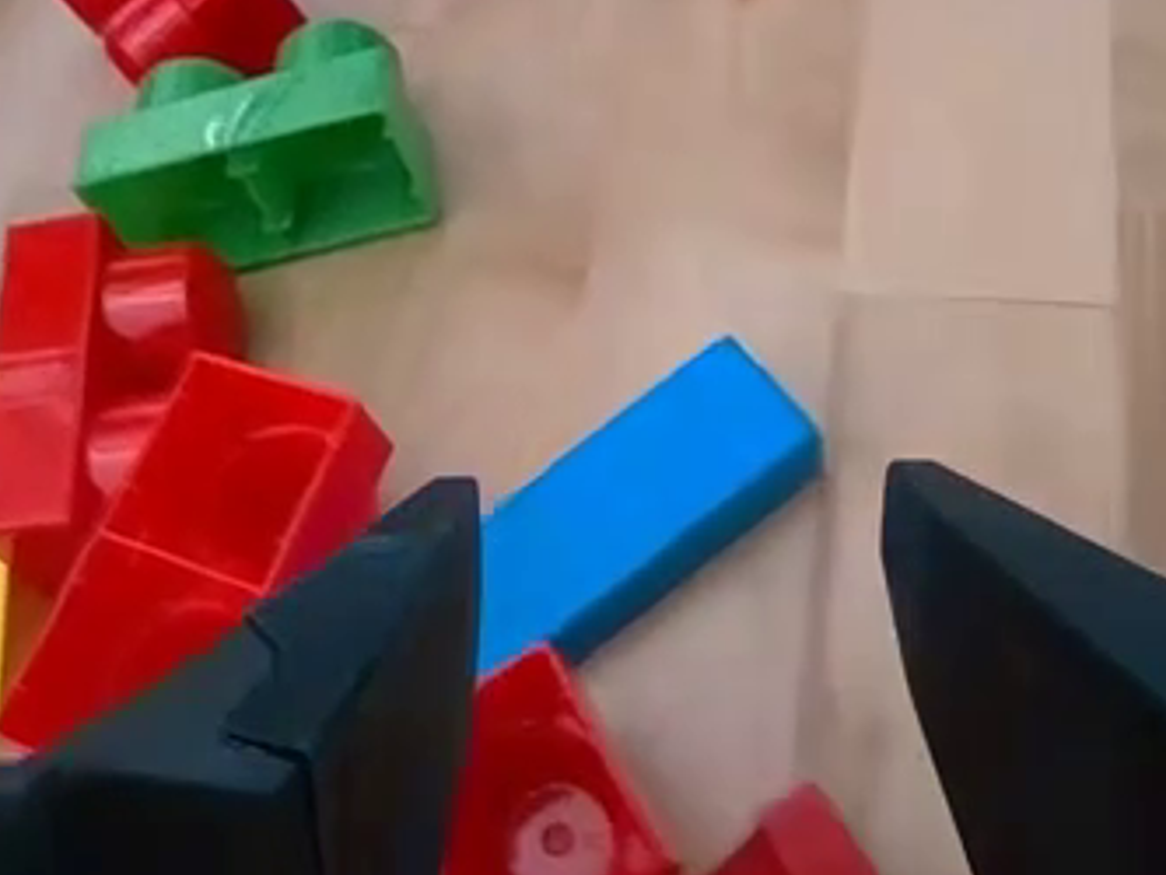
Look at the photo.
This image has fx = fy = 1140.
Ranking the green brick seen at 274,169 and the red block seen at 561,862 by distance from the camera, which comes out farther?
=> green brick
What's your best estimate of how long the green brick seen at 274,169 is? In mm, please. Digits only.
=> 65
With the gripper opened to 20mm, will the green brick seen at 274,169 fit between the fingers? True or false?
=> False
